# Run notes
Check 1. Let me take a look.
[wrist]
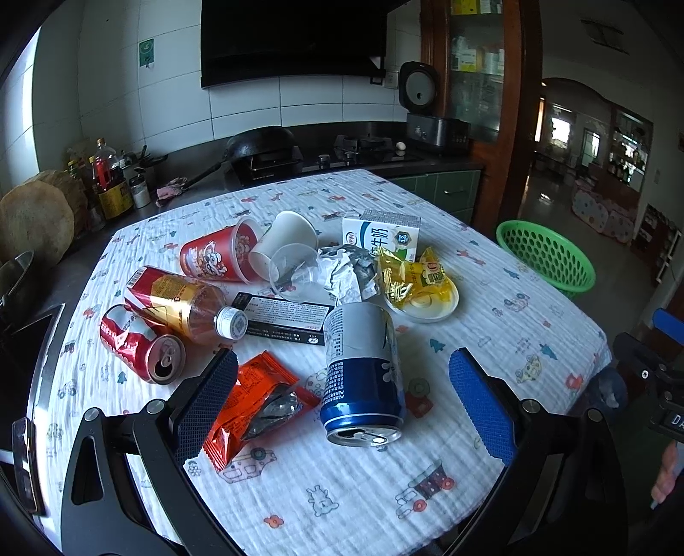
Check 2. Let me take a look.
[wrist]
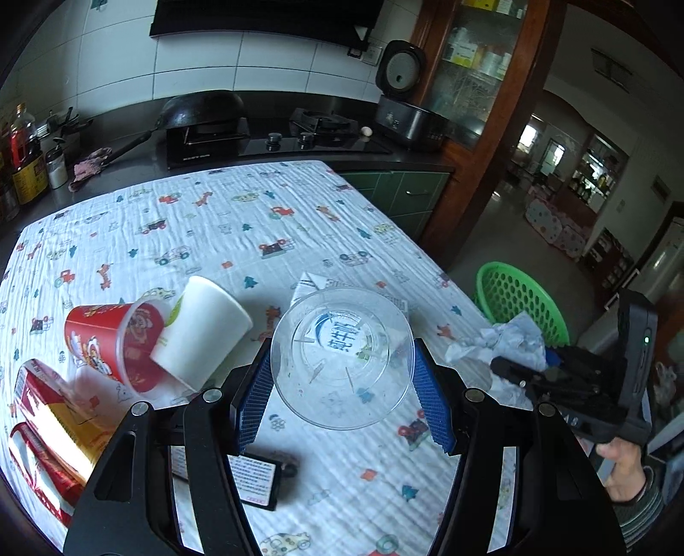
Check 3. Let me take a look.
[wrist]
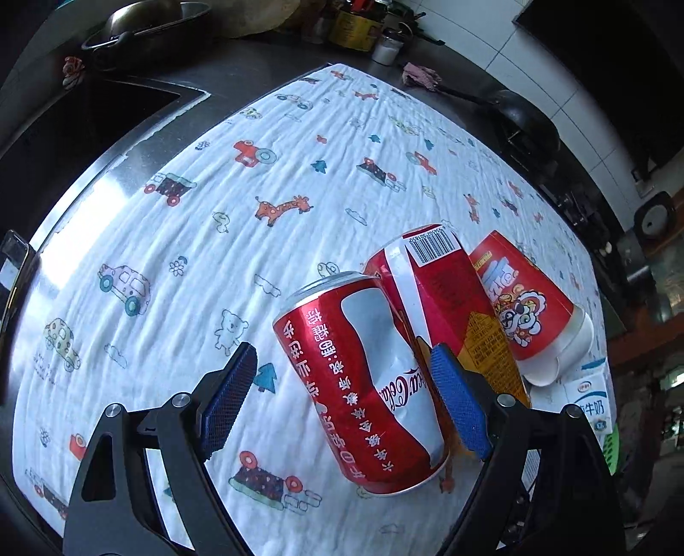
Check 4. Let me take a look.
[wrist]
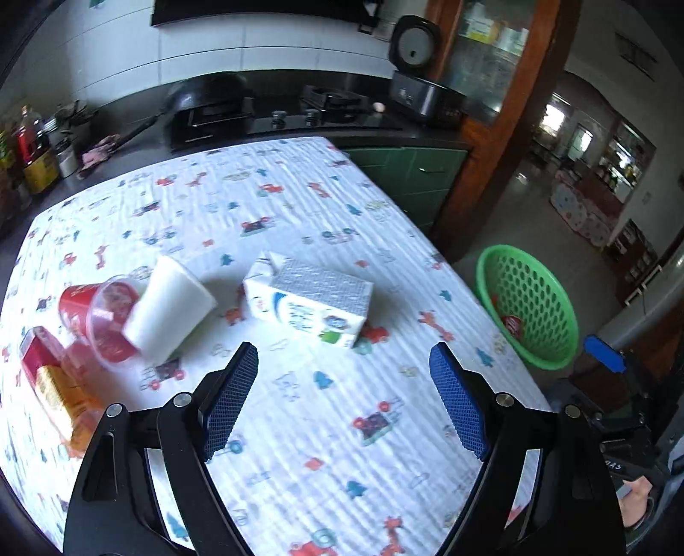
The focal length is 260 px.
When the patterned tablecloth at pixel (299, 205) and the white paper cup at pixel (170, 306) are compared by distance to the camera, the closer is the white paper cup.
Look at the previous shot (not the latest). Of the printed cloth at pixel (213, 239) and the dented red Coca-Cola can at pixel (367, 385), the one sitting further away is the printed cloth.
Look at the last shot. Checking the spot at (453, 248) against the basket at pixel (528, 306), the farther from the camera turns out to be the spot at (453, 248).
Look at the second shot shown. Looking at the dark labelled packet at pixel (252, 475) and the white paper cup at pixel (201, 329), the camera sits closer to the dark labelled packet.
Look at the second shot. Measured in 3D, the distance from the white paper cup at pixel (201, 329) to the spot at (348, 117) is 129.1 centimeters.
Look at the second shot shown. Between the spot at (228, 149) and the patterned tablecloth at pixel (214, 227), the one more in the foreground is the patterned tablecloth at pixel (214, 227).
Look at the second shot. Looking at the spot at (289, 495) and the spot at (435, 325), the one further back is the spot at (435, 325).
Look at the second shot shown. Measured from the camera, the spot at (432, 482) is 18.4 centimeters away.
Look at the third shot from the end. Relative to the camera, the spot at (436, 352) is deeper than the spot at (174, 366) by 13.6 centimeters.
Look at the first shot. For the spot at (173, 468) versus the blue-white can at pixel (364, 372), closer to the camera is the spot at (173, 468).
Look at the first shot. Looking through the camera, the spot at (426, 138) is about 110.8 centimeters away.
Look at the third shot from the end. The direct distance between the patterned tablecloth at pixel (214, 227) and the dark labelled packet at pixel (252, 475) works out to 33.5 centimeters.
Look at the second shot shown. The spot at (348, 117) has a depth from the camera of 115.9 centimeters.
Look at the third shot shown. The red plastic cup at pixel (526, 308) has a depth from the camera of 17.4 centimeters.
